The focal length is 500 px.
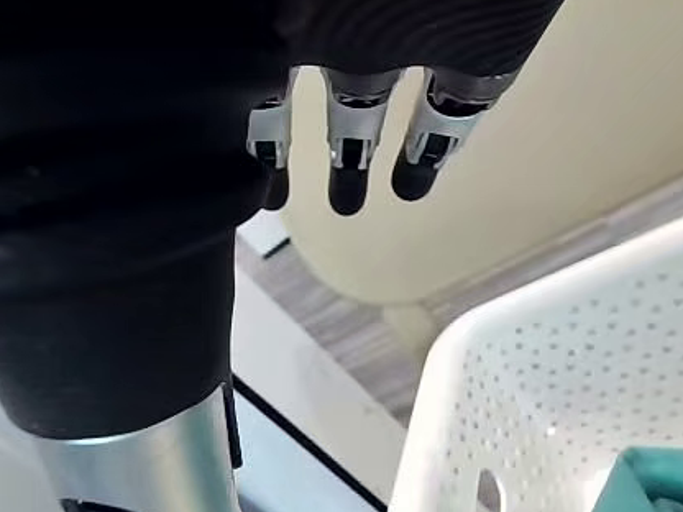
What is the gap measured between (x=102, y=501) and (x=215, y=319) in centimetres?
2.9

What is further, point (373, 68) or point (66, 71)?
point (373, 68)

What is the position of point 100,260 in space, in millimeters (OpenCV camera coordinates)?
(-24, 0, 48)

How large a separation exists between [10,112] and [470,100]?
0.310ft

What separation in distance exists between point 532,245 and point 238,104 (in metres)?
0.227

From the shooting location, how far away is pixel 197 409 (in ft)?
0.205

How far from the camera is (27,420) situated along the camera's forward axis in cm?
5.6

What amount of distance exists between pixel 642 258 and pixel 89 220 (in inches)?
8.85

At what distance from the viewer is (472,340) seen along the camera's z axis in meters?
0.238

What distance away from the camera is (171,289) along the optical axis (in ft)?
0.179

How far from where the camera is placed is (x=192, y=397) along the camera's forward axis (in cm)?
6.1

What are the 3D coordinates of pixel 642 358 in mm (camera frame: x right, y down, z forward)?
(137, 47, 237)

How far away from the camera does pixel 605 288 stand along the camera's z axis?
0.225m

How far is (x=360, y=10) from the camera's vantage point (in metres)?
0.071

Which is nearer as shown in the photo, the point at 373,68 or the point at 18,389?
the point at 18,389

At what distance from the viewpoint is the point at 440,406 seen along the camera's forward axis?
21.1 centimetres
